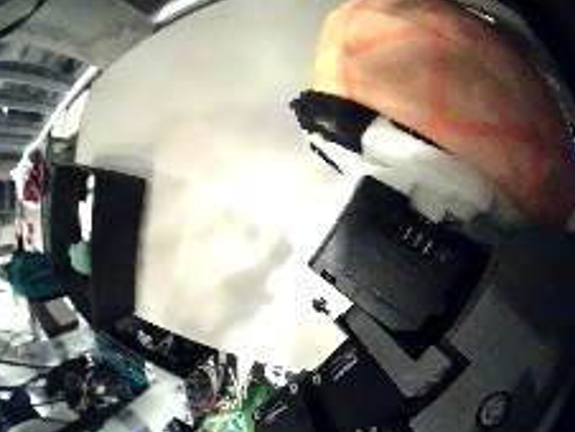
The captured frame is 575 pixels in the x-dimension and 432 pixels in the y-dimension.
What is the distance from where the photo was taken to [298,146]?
31.5cm

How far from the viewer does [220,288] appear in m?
0.34

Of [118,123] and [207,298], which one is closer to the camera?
[207,298]

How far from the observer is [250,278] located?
1.071 feet

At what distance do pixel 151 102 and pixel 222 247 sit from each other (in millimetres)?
443

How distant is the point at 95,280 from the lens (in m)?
0.26

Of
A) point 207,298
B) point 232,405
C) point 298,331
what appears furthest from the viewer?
point 232,405

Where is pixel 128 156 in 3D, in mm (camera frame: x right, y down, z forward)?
(-426, -183, 406)

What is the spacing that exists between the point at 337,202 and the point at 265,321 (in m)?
0.24

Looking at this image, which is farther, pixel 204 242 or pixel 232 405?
pixel 232 405

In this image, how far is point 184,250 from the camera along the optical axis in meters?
0.36

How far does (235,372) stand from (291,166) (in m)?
0.90

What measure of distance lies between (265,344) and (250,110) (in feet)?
1.47

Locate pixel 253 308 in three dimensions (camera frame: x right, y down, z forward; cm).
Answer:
(-6.0, 17.2, 32.4)

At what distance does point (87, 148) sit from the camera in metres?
0.48

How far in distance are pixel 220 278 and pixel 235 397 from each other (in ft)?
2.85

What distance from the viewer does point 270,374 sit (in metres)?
0.82

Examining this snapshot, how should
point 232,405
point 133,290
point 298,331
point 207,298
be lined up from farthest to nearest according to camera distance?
point 232,405 > point 133,290 > point 207,298 > point 298,331

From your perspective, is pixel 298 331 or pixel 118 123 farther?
pixel 118 123

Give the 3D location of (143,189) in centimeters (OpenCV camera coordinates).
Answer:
(-33.9, -7.5, 37.8)

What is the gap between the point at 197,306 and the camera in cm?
35.1

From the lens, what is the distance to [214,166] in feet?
1.14

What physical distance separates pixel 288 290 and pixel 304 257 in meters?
0.06
